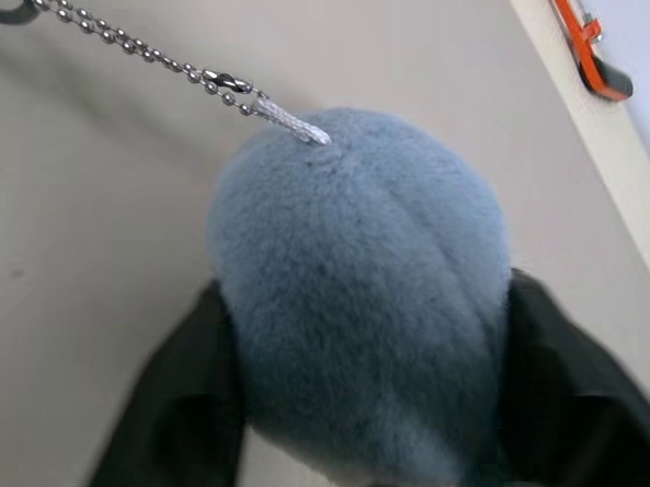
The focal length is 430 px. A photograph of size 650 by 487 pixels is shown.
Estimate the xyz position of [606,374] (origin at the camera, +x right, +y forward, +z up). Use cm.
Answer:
(4.2, 6.5, -2.0)

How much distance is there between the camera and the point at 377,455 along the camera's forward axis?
0.225ft

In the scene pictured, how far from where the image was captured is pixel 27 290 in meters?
0.096

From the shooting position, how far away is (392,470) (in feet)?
0.226

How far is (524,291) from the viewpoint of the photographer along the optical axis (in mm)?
77

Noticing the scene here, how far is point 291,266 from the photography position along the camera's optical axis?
6.8cm

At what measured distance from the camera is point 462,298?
70 millimetres

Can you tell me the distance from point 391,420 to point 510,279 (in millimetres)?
34

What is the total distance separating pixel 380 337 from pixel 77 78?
10.4 centimetres

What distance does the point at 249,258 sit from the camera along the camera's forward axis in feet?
0.234

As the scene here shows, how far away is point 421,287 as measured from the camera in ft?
0.222

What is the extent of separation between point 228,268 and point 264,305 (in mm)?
10

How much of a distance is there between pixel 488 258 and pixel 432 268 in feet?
0.041

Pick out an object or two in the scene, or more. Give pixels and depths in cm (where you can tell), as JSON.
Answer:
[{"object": "fluffy blue ball", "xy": [361, 303], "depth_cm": 6.6}, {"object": "bead chain", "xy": [136, 49]}]

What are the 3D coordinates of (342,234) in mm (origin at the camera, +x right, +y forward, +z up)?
(3, 67, 1)
